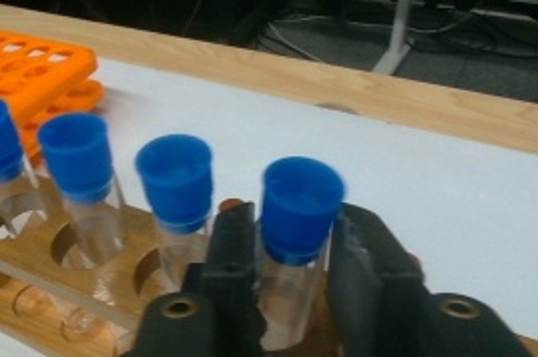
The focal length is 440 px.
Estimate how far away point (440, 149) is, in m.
0.283
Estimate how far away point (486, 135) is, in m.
0.322
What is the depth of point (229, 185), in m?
0.272
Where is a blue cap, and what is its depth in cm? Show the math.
Position in the image: (175, 159)
Opposite edges: (143, 184), (211, 184)
Size in the image = 211 - 143 = 68 px
True size ≈ 1.4 cm
Distance = focal length · true size / size in the image = 440 · 1.4 / 68 = 9.1 cm
